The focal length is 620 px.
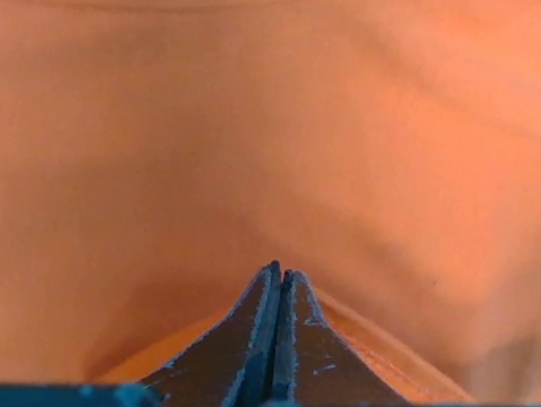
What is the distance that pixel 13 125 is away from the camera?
0.154m

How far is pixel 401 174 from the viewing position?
207 millimetres

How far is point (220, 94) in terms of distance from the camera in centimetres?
17.3

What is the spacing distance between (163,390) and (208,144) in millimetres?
106

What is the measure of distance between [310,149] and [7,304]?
0.095 meters

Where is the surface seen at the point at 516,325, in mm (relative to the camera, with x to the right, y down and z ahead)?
(104, 52, 256)

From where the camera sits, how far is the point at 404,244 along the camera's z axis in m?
0.217

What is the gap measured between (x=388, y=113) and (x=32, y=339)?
0.125 meters

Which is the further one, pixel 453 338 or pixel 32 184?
pixel 453 338

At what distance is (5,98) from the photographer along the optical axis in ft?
0.497

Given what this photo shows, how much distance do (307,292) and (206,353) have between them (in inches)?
1.52

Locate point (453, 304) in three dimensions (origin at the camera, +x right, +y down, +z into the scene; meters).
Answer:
(0.071, 0.039, 0.236)

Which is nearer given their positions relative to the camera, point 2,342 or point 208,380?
point 208,380

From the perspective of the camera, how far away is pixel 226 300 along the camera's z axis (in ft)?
0.632

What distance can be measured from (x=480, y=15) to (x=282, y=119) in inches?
3.12

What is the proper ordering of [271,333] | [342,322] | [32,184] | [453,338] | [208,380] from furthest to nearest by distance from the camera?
[453,338]
[342,322]
[32,184]
[271,333]
[208,380]

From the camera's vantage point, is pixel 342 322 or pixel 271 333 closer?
pixel 271 333

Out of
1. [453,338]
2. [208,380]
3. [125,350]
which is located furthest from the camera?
[453,338]

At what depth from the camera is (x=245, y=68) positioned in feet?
0.572

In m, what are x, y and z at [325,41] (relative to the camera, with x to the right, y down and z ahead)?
(0.016, -0.047, 0.182)

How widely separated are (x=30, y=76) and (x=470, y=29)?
0.450 ft

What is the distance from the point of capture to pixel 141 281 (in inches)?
7.04

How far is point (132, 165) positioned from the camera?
169 millimetres
